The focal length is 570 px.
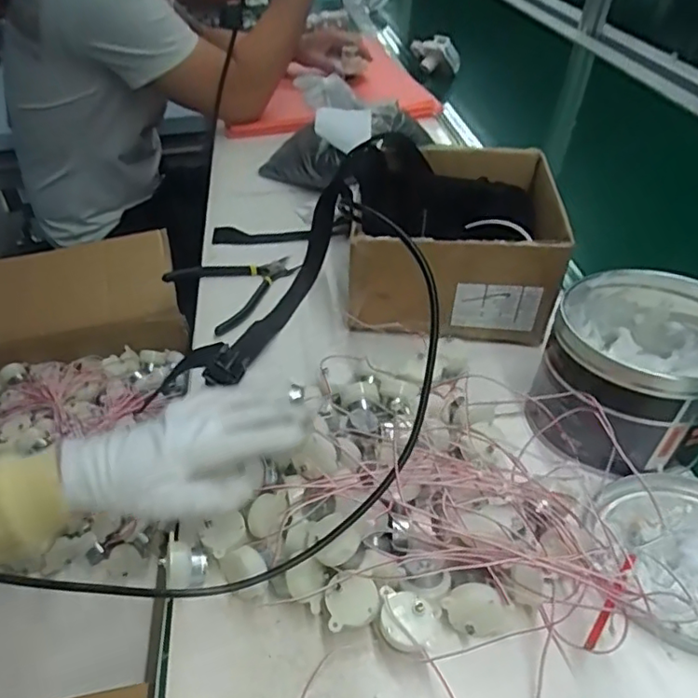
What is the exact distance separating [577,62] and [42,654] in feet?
5.424

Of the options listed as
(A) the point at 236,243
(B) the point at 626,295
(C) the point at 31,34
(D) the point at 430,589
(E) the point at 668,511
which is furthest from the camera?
(C) the point at 31,34

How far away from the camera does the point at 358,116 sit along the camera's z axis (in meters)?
0.801

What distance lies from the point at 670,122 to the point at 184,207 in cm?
115.3

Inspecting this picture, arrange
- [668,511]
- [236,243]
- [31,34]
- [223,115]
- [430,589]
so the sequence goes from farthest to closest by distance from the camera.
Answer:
[223,115]
[31,34]
[236,243]
[668,511]
[430,589]

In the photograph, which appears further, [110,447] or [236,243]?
[236,243]

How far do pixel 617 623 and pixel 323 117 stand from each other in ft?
2.177

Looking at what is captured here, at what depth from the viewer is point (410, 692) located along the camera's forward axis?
12.70 inches

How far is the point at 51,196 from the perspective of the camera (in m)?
0.970

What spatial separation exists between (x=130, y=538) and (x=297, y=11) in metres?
0.880

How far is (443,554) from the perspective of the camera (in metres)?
0.350

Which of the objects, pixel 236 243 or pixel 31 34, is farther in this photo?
pixel 31 34

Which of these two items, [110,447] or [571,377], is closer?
[110,447]

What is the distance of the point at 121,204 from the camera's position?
1.045 metres

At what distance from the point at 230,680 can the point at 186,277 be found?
44.8 cm

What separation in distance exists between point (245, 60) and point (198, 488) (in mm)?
816

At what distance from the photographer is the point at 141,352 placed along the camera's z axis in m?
0.672

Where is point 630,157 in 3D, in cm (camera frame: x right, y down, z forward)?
(68.2, -46.6, 160.5)

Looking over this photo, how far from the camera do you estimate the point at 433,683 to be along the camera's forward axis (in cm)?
32.7

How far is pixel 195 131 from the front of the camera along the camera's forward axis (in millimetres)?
1462

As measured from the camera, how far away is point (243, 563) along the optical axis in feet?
1.166

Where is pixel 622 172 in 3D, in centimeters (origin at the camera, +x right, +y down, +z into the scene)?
(68.2, -43.8, 164.4)

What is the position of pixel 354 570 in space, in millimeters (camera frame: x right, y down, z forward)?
(2, 139, 348)
